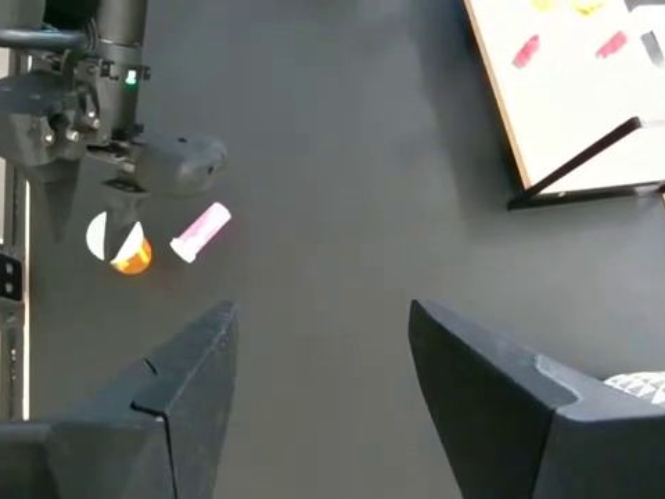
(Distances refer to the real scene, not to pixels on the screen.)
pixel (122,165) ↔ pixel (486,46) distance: 428mm
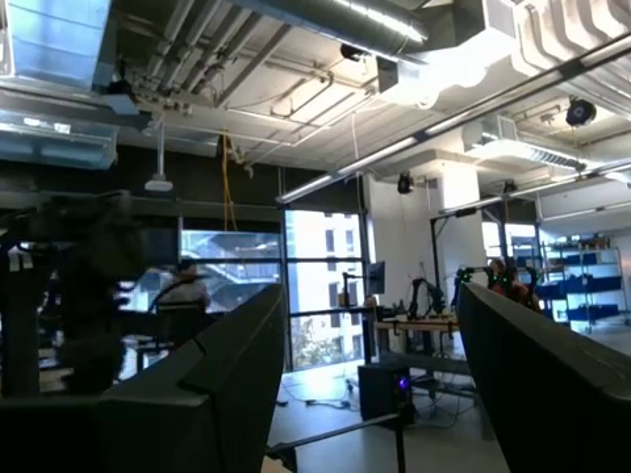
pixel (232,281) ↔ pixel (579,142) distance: 3821mm
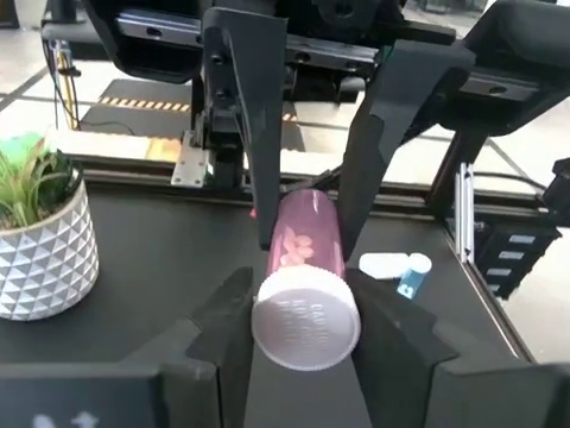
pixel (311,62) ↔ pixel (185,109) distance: 2694mm
